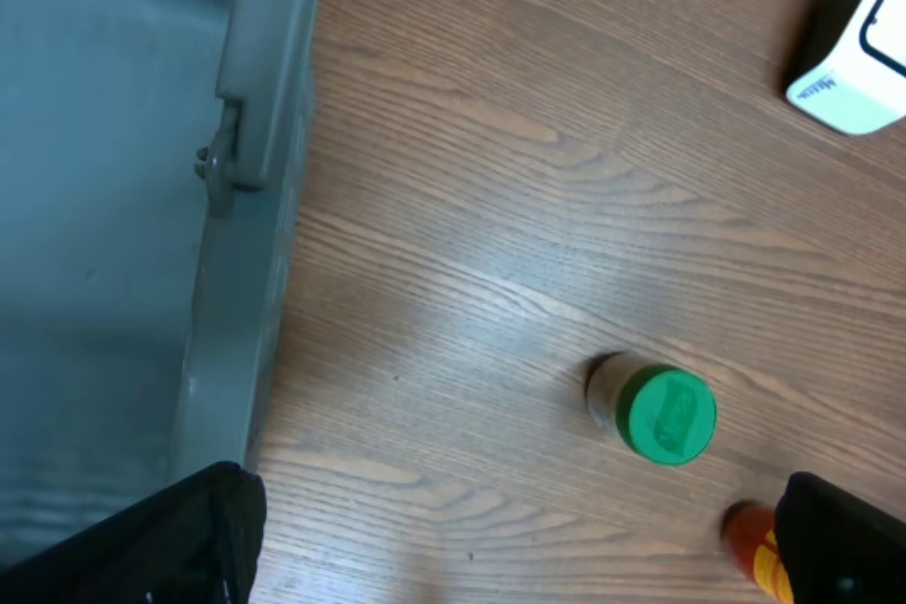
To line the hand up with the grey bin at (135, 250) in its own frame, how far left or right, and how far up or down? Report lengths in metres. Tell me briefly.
You'd move 0.254 metres left and 0.054 metres down.
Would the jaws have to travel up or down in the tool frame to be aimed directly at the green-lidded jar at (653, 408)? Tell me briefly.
It's down in the gripper's frame.
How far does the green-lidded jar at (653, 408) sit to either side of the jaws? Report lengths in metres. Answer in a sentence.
The side offset from the fingertips to the green-lidded jar at (653, 408) works out to 0.091 metres right.
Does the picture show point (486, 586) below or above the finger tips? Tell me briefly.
In the picture, point (486, 586) is below the finger tips.
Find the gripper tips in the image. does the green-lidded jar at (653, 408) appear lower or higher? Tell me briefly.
The green-lidded jar at (653, 408) is higher in the image.
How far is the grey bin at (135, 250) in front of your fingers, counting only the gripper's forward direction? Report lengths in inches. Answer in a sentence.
The gripper's remaining advance to be level with the grey bin at (135, 250) is 10.5 inches.
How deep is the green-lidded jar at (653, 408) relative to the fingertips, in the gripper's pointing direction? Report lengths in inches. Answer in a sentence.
The along-axis distance from the fingertips to the green-lidded jar at (653, 408) works out to 8.8 inches.
